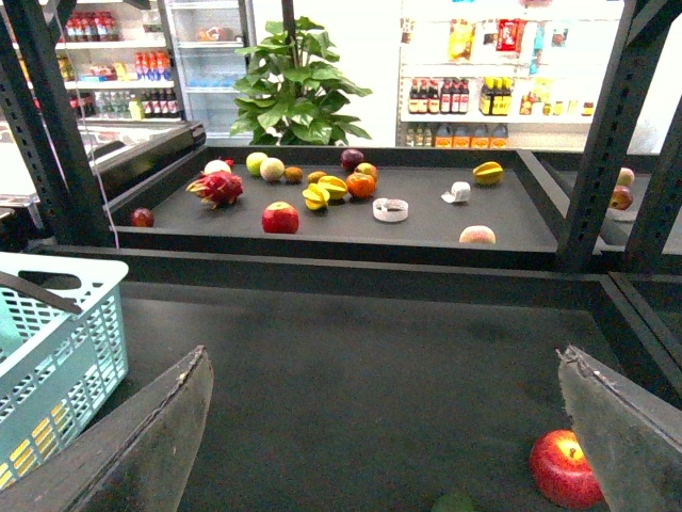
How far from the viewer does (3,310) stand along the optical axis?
60.8cm

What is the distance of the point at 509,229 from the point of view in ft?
3.534

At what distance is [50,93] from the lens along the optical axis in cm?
79.6

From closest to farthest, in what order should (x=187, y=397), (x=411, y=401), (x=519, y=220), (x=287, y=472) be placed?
1. (x=187, y=397)
2. (x=287, y=472)
3. (x=411, y=401)
4. (x=519, y=220)

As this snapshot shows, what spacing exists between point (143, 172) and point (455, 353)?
1.045m

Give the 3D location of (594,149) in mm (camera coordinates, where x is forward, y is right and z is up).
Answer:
(682, 410, 181)

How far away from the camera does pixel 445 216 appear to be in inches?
45.42

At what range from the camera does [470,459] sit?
1.776ft

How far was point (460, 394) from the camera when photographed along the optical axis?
2.074 feet

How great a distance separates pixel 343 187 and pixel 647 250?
0.763 metres

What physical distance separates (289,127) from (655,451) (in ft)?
7.432

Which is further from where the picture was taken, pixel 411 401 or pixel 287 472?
pixel 411 401

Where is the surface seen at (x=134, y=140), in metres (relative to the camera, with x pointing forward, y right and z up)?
(1.357, -0.665, 0.390)

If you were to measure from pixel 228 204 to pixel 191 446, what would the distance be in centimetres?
122.1

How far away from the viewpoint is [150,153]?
1.284 metres

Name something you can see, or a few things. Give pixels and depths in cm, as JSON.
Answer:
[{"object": "mango", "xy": [29, 449], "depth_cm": 48.7}, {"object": "basket", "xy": [53, 341], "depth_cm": 46.4}, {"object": "red apple", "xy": [565, 469], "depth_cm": 46.5}]

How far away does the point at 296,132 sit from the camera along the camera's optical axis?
215.2cm

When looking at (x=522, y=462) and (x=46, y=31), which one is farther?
(x=46, y=31)
